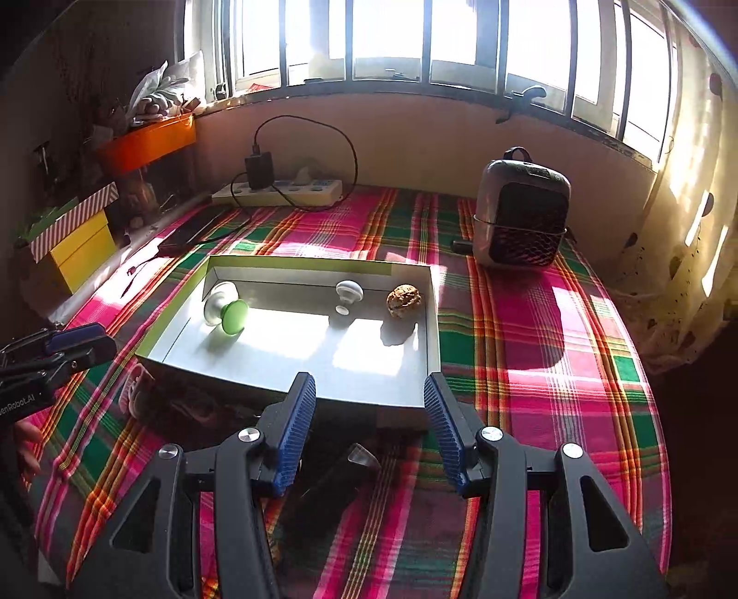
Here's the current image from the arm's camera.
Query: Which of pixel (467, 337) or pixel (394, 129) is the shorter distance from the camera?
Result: Pixel (467, 337)
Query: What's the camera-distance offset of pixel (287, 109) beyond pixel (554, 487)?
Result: Roughly 39.2cm
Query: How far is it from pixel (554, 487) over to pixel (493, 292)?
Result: Roughly 25.7cm
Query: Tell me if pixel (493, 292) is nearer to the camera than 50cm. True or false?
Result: True
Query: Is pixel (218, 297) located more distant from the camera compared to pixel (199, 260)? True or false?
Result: False
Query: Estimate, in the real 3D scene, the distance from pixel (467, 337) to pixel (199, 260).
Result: Roughly 34.6cm
